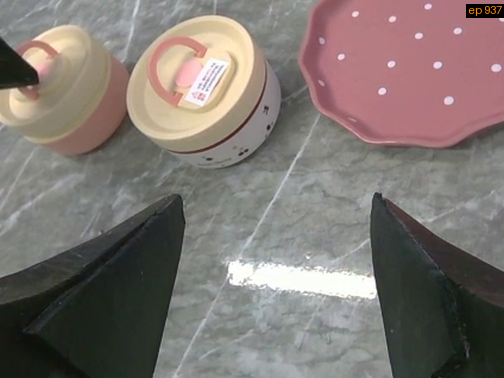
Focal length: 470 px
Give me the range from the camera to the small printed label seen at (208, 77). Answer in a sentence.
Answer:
I'd estimate 357 mm.
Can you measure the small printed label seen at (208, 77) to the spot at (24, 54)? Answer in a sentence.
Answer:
That's roughly 222 mm.
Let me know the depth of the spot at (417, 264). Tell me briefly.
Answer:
Approximately 90 mm.
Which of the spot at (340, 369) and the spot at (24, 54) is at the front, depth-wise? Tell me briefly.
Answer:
The spot at (340, 369), by the look of it.
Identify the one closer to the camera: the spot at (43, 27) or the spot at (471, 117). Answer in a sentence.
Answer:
It looks like the spot at (471, 117) is nearer.
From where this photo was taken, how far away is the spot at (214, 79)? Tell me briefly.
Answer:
Around 354 mm.
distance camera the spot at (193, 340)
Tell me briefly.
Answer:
362 mm or so.
